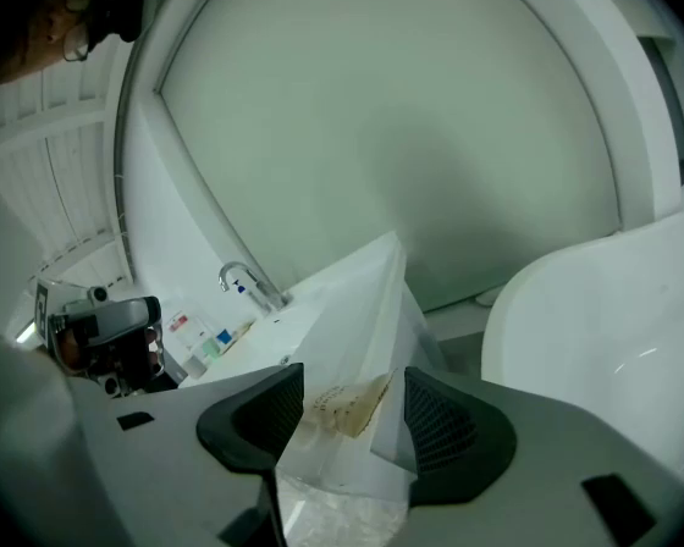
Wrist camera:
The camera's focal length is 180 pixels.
Q1. Find the real distance, not the image one, between the point at (197,314) and the point at (287,108). Report lengths in cm.
A1. Approx. 173 centimetres

Q2. For this image, determine the depth of the point at (197,314). Report lengths in cm.
A2. Approx. 143 centimetres

Q3. Say the depth of the point at (326,299). Report lengths in cm.
A3. Approx. 54 centimetres

Q4. How far off is the point at (441,276) from the point at (187,341) (cm)?
A4. Approx. 191 centimetres

Q5. Judging from the image, how far is the point at (326,299) from the point at (279,198) (cm)?
A5. Approx. 48 centimetres

Q6. What depth does the camera see the point at (213,155) at (cm)?
A6. Approx. 74 centimetres

